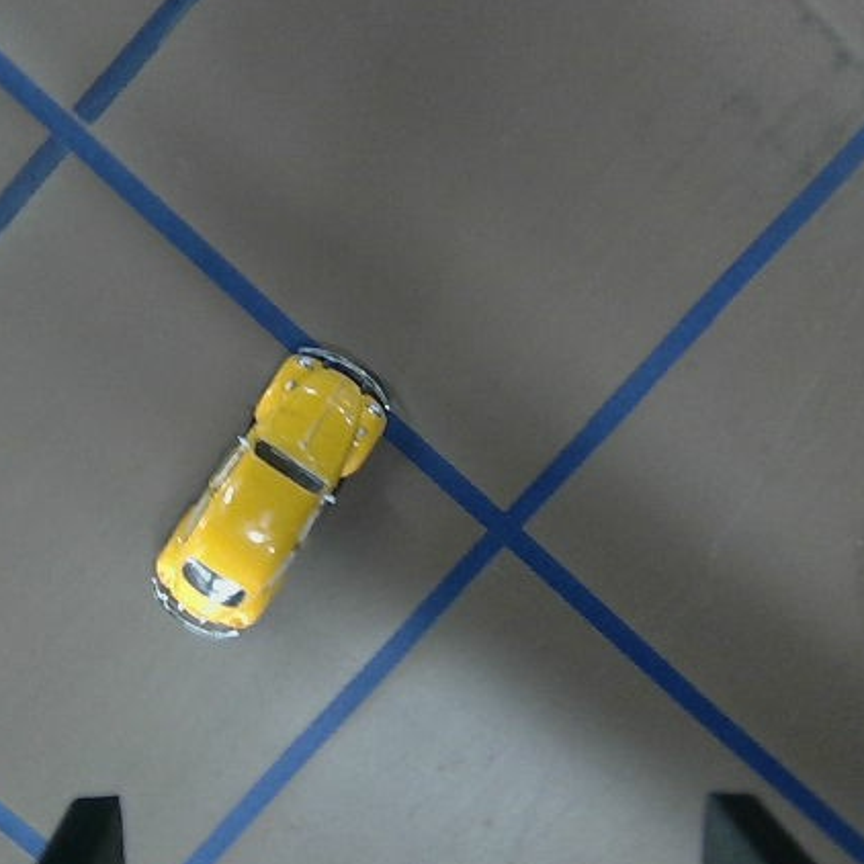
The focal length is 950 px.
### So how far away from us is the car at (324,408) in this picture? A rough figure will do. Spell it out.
Fifteen inches.

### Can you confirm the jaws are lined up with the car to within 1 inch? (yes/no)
No.

